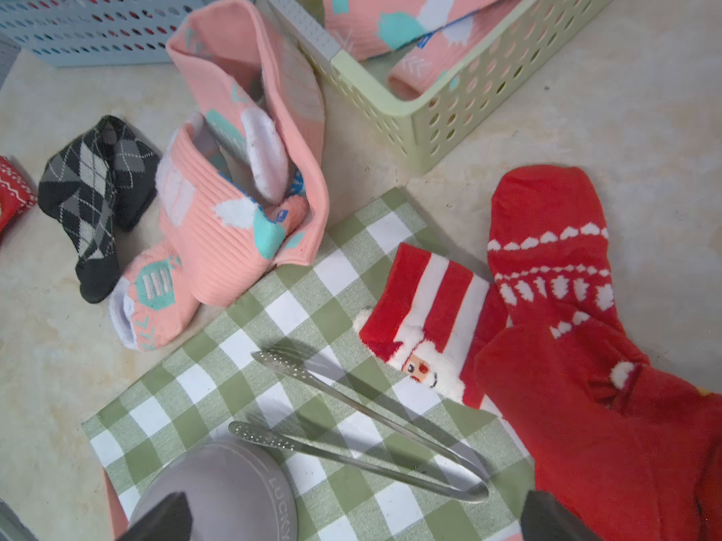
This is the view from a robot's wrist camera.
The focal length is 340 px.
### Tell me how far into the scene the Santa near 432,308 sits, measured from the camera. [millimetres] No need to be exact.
Approximately 222 millimetres.

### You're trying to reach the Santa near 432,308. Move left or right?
Going by the photo, right.

